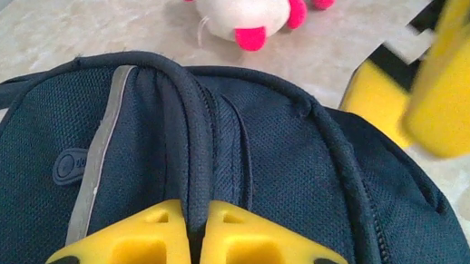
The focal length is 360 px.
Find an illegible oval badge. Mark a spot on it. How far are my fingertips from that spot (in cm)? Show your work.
Where the fingertips would meet: pixel (195, 220), depth ~ 9.4 cm
Illegible oval badge: pixel (72, 165), depth ~ 13.0 cm
Forward = object depth - fingertip depth = 13.0 - 9.4 = 3.6 cm
Right of the fingertips ~ -4.5 cm
Down from the fingertips ~ -0.7 cm
Total distance = sqrt(forward**2 + right**2 + down**2) = sqrt(3.6**2 + (-4.5)**2 + (-0.7)**2) = 5.8 cm
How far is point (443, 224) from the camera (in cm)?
11.7
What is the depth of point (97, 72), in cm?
14.3
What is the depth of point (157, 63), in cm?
12.2
